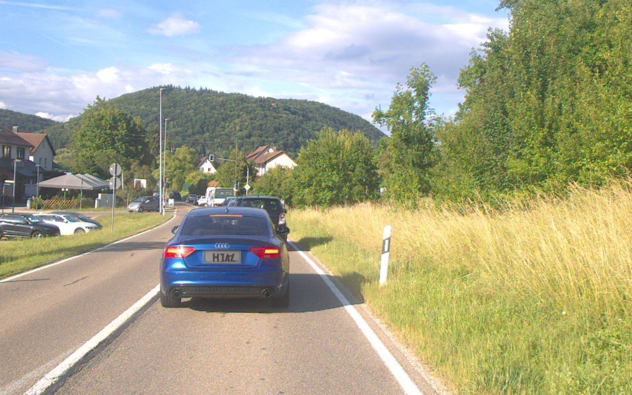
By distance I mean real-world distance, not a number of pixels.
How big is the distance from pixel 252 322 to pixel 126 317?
63.5 inches

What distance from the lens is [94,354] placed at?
267 inches

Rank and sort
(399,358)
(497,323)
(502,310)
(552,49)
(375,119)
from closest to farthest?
(399,358) → (497,323) → (502,310) → (552,49) → (375,119)

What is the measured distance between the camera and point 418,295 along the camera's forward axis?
31.2ft

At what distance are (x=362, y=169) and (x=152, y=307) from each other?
5635cm

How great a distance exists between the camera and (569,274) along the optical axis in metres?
8.61

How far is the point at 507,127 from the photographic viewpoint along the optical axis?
18.9 m

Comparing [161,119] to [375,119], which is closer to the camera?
[375,119]

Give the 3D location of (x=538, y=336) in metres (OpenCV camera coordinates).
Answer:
(2.14, 1.27, 6.74)

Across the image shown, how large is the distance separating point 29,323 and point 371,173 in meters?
59.0

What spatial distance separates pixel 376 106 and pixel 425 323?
4196 centimetres

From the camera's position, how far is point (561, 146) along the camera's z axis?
17030mm

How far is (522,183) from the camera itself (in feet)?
62.2

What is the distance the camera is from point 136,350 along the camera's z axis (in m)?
6.82

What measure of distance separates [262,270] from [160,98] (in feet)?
168

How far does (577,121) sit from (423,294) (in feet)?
30.3

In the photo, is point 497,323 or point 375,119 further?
point 375,119

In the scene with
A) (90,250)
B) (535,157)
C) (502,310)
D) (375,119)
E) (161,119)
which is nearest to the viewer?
(502,310)

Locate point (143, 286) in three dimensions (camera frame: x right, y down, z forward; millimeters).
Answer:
(-2998, 1472, 11976)

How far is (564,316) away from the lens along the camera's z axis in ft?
26.7

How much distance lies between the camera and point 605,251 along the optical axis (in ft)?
27.3

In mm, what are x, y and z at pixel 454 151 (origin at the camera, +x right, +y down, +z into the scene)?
(4460, -1415, 22479)

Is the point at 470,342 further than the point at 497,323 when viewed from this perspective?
No
